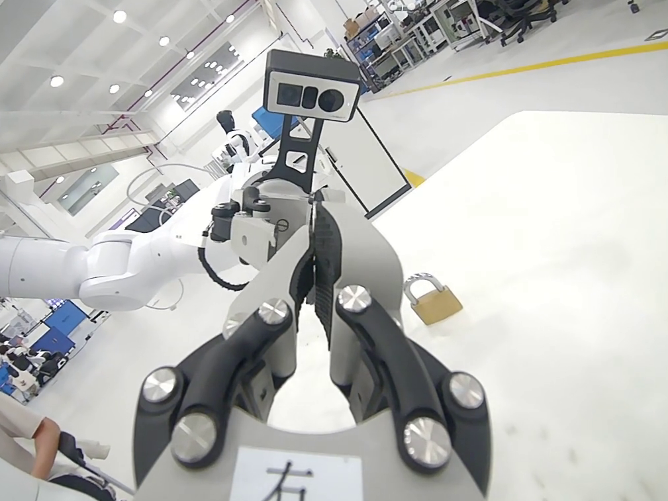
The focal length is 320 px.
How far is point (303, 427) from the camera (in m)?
0.360
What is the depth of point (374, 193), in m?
1.997
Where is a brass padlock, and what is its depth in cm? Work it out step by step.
Pixel: (433, 300)
Endpoints: (413, 310), (446, 285)
Size in pixels = √((446 - 413)² + (310 - 285)²) = 41 px
Physical size ≈ 4.2 cm
Depth = focal length × physical size / size in pixels = 320 × 4.2 / 41 = 32.8 cm
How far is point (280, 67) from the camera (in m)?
0.201
